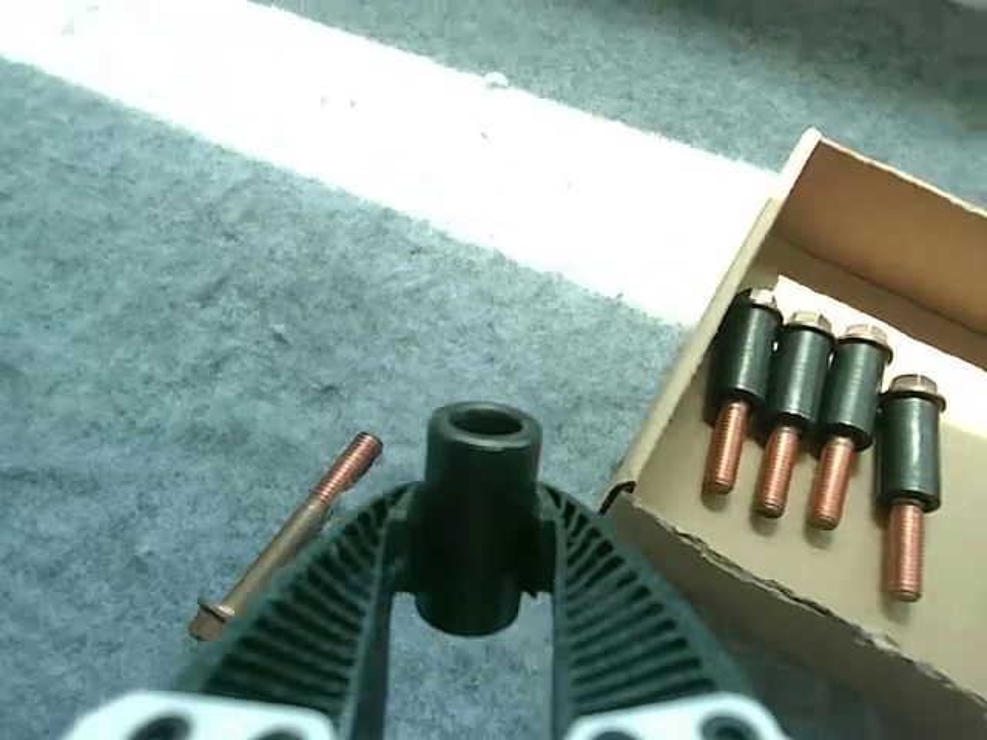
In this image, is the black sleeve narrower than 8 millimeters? no
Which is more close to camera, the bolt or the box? the bolt
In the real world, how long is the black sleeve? around 38 millimeters
